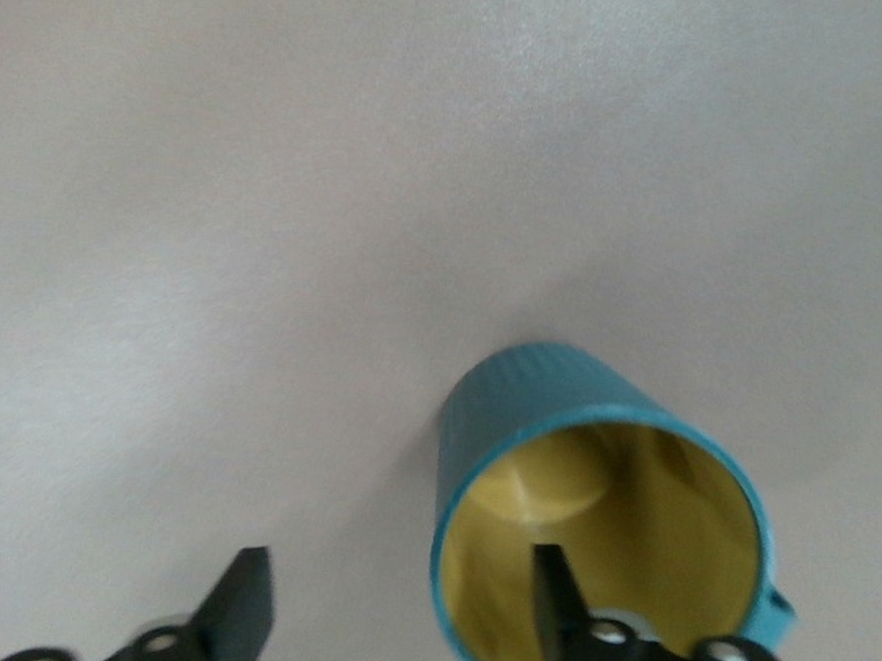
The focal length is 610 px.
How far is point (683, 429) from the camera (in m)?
0.168
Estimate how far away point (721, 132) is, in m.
0.213
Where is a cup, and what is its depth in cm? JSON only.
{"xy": [560, 455], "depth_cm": 23.6}
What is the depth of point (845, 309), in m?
0.224
